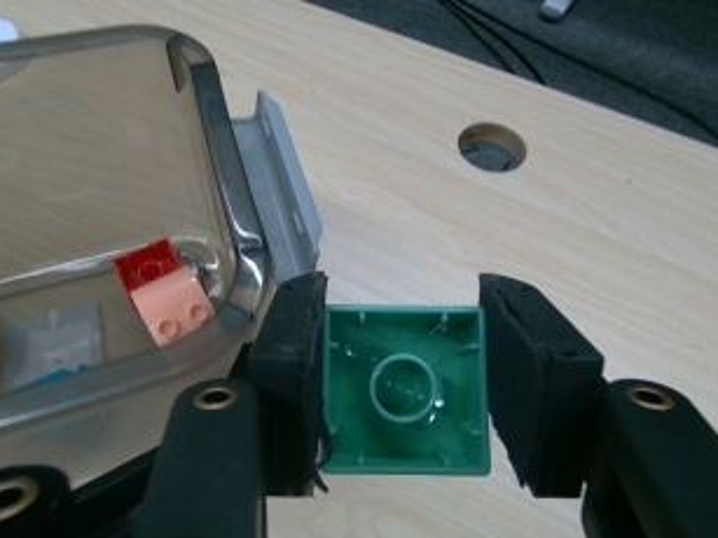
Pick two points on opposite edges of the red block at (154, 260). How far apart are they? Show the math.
Physical size ~ 3.2 cm
Endpoints: (119, 278), (174, 250)
Apparent size = sqrt((174 - 119)**2 + (278 - 250)**2) = 62 px
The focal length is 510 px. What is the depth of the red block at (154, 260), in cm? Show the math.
Distance from the camera = focal length * physical size / apparent size = 510 * 3.2 / 62 = 26.3 cm
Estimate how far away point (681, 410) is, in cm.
6.6
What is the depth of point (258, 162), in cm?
21.7
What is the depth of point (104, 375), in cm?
13.9
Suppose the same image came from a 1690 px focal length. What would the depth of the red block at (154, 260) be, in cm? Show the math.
Distance from the camera = focal length * physical size / apparent size = 1690 * 3.2 / 62 = 87.2 cm
